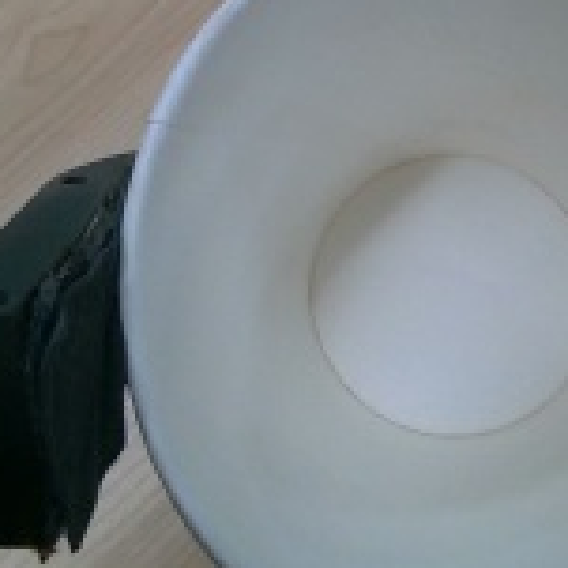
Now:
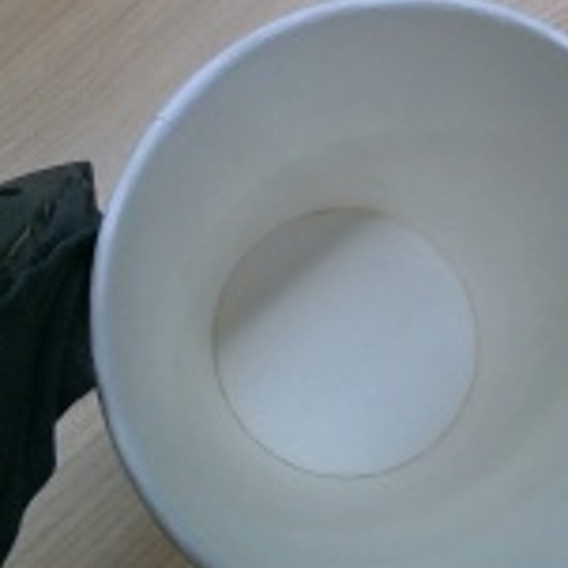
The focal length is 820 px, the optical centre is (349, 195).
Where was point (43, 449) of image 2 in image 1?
on the gripper
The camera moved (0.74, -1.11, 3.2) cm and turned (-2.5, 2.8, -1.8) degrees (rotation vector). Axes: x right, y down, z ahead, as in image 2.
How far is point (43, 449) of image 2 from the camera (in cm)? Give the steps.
Same point in image 1: it moves with the camera, so can't triangulate
Estimated depth ≈ 8.0 cm
